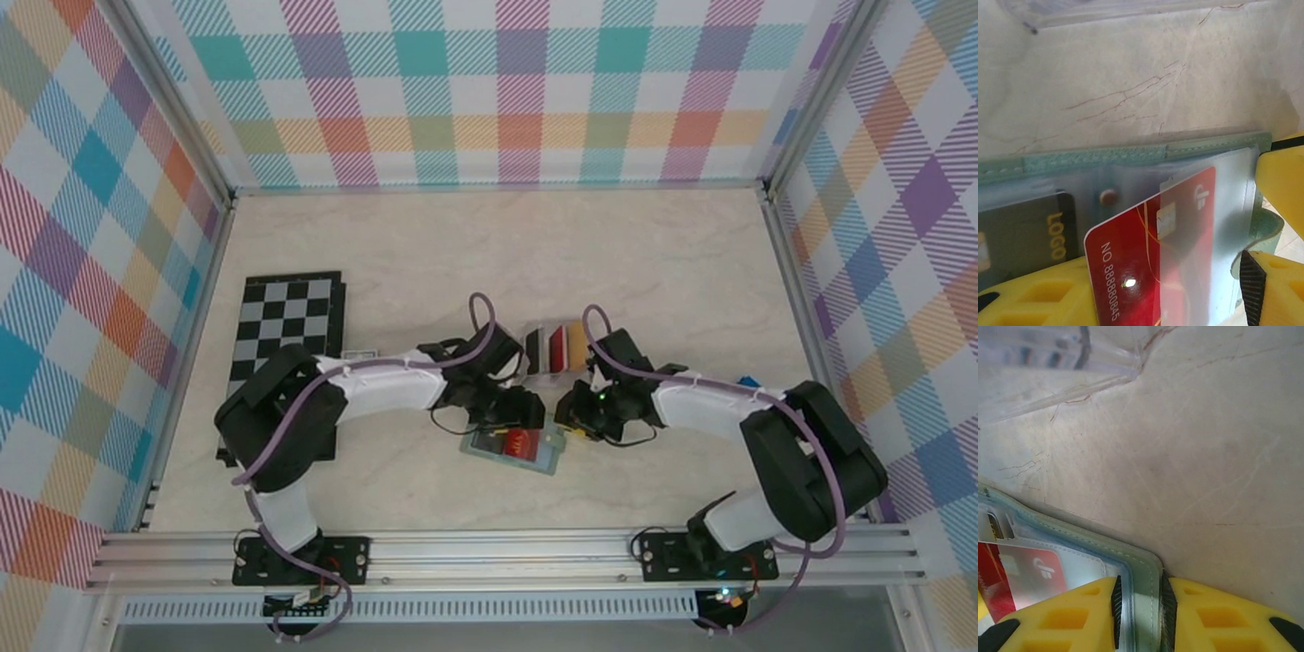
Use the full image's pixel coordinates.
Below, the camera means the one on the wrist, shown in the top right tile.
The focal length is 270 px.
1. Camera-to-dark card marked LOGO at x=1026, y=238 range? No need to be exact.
It's about 8 cm away.
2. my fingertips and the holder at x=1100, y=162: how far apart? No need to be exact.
The gap is 4 cm.
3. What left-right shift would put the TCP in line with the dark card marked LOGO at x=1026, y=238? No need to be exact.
Should be 4 cm left.
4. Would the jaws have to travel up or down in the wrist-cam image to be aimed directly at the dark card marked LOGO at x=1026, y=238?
Go up to aim at the dark card marked LOGO at x=1026, y=238.
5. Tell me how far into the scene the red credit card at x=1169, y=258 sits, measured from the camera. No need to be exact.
About 10 cm.
